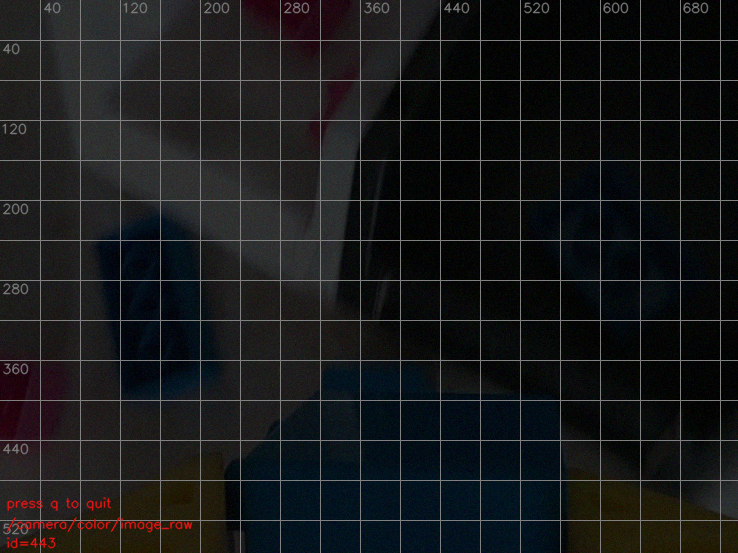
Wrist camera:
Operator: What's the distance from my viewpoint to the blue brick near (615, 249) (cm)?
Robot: Around 21.7 centimetres.
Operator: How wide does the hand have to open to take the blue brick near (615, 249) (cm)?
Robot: Around 3.4 centimetres.
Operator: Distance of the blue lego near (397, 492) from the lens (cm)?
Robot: Around 8.1 centimetres.
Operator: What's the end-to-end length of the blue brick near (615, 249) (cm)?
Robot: Around 5.0 centimetres.
